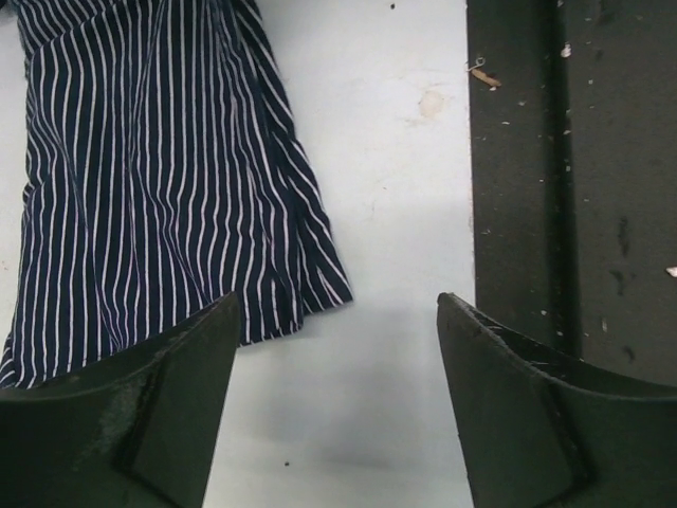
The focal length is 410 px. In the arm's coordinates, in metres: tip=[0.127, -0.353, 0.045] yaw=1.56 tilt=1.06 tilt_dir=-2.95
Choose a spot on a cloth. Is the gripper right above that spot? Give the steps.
Cloth: pixel (172, 195)
Where the gripper would land: (364, 307)
Offset right in the picture ~ -0.103 m
Offset up in the picture ~ 0.061 m
Picture right, in the arm's axes = (cos(yaw), sin(yaw)) = (cos(1.56), sin(1.56)) = (0.011, 1.000)
Picture up, in the arm's axes = (-sin(yaw), cos(yaw)) = (-1.000, 0.011)
Move = offset right * picture right + offset up * picture up = -0.103 * (0.011, 1.000) + 0.061 * (-1.000, 0.011) = (-0.062, -0.102) m
Target = tip + move = (0.127, -0.353) + (-0.062, -0.102) = (0.065, -0.455) m
Distance to move = sqrt((-0.062)**2 + (-0.102)**2) = 0.119 m
Lined up (within 0.02 m)? 0.119 >= 0.02, so no
